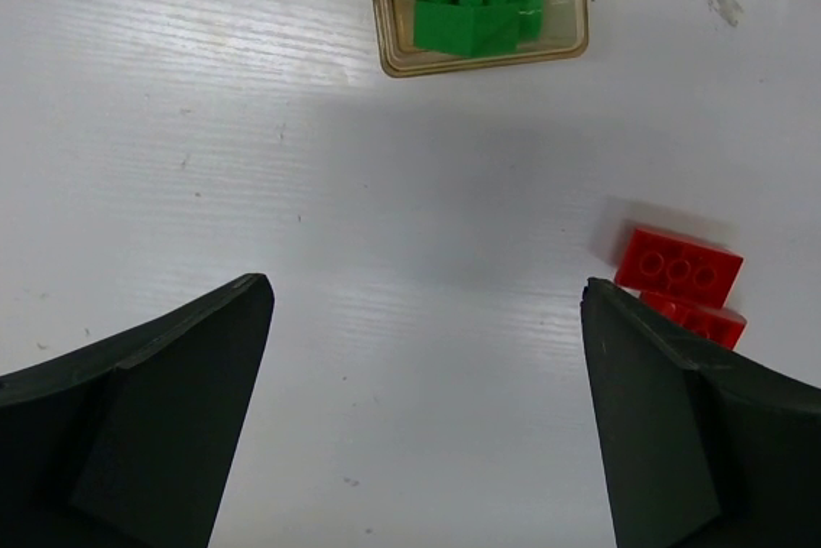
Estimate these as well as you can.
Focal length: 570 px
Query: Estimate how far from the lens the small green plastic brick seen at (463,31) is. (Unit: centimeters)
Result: The small green plastic brick seen at (463,31) sits about 21.9cm away.
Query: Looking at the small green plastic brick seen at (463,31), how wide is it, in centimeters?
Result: About 1.9cm across.
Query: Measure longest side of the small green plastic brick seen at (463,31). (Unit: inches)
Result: Best guess, 1.7in.
